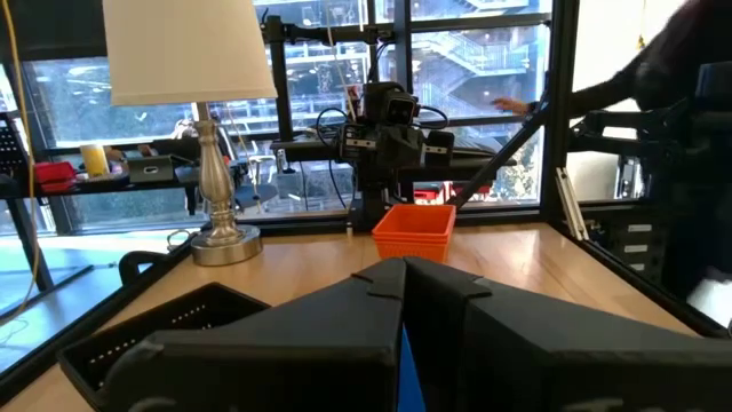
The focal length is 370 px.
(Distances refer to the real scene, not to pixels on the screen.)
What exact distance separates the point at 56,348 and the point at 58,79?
3.014 metres

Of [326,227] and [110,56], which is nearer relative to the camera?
[110,56]

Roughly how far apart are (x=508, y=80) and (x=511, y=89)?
0.083 metres

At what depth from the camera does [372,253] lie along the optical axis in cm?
69.1

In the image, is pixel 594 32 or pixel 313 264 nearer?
pixel 313 264

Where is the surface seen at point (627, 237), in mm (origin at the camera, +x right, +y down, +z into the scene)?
(538, 59, 764)

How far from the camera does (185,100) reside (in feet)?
1.925

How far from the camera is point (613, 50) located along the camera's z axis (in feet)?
8.797

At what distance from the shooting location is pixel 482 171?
0.814 metres

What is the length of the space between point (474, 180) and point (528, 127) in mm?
154

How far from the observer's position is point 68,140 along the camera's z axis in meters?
2.691

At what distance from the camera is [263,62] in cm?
68.3

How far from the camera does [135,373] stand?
3.8 cm

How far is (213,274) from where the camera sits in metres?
0.660

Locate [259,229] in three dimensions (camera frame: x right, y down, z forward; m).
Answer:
(-0.245, 0.045, 0.823)

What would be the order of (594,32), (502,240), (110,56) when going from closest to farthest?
(110,56)
(502,240)
(594,32)

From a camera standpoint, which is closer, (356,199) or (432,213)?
(432,213)

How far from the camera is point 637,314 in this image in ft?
1.486

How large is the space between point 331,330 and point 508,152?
0.811 metres

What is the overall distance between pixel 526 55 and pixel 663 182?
2.734m

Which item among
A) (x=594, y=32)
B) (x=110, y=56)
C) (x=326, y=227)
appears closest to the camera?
(x=110, y=56)

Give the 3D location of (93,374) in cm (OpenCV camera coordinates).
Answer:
(-26.4, 15.8, 35.0)

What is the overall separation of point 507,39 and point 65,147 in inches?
139.39
